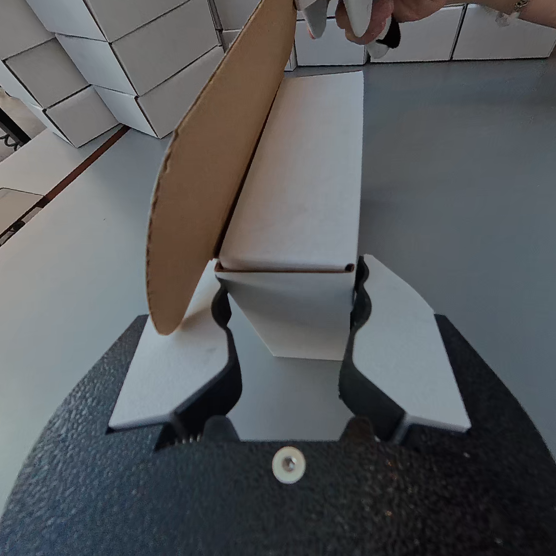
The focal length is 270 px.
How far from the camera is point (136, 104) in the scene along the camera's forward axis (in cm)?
34.8

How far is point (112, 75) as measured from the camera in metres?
0.332

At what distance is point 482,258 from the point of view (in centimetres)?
19.4

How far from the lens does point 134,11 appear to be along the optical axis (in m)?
0.295

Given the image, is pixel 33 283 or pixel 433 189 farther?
pixel 33 283

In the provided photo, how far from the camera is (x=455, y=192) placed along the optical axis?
0.233 metres

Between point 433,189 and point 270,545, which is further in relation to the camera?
point 433,189

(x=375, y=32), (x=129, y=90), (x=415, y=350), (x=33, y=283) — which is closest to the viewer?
(x=415, y=350)

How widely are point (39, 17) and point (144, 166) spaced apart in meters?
0.177

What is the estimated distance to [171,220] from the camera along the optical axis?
2.79 inches

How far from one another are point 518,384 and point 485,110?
0.296 meters

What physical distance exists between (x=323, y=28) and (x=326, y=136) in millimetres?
158

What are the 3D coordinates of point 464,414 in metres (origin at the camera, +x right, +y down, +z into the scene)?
(0.042, 0.031, 0.058)

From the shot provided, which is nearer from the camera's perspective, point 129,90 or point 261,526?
point 261,526

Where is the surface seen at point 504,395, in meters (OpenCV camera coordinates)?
(0.055, 0.028, 0.061)

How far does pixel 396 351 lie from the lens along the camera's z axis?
7.4cm

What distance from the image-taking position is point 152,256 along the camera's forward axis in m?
0.067

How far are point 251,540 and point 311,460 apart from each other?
0.048 ft

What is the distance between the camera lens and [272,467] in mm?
49

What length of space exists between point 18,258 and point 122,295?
0.155m

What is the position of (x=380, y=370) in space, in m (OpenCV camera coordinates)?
(0.027, 0.025, 0.069)

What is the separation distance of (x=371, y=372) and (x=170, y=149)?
74mm

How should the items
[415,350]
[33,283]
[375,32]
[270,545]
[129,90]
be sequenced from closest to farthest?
[270,545] < [415,350] < [375,32] < [33,283] < [129,90]
